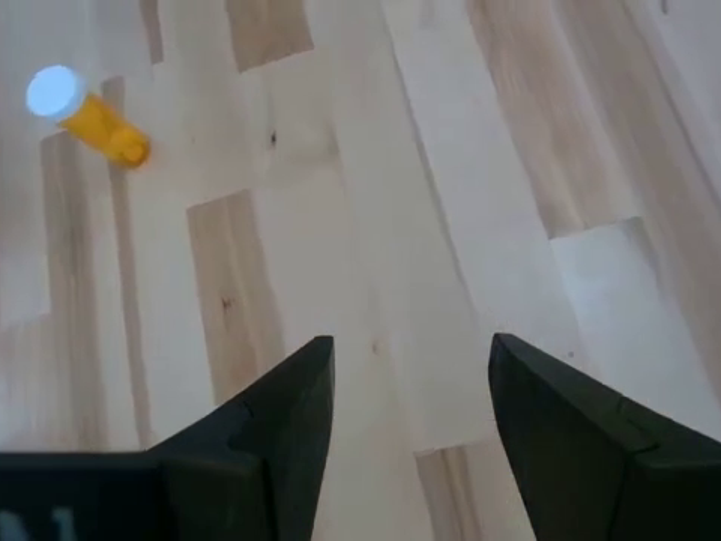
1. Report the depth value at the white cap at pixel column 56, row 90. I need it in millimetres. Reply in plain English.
From the lens, the white cap at pixel column 56, row 90 is about 224 mm away.
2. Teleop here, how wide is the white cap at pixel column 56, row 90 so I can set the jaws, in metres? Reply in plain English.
Edge to edge, the white cap at pixel column 56, row 90 spans 0.026 m.
